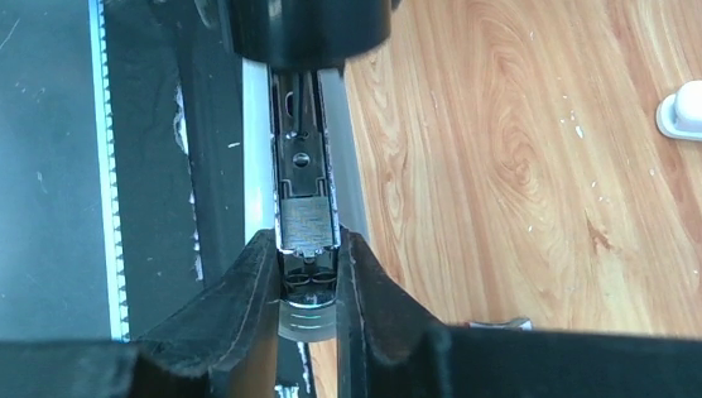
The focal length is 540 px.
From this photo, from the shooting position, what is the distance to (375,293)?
9.8 cm

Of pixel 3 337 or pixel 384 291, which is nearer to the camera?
pixel 384 291

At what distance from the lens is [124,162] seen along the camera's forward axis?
1.257ft

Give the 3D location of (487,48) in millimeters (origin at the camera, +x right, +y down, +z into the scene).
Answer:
(100, -111, 404)

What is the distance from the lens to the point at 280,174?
0.129m

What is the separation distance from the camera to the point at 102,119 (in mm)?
391

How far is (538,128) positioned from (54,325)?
366 mm

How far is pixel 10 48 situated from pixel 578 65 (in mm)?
436

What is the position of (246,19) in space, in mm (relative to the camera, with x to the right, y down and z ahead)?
(-16, -27, 79)

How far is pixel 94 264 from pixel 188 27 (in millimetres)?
191

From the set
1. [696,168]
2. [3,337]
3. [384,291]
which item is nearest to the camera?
[384,291]

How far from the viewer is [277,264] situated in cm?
12.1

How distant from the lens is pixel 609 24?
0.407m

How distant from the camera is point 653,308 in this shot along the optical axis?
36.7 cm

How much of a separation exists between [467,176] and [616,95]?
0.122 m

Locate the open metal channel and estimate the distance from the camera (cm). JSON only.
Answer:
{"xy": [303, 163], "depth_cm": 13.0}

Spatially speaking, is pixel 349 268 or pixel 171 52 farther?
pixel 171 52

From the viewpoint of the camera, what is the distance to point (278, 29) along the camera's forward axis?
78 mm
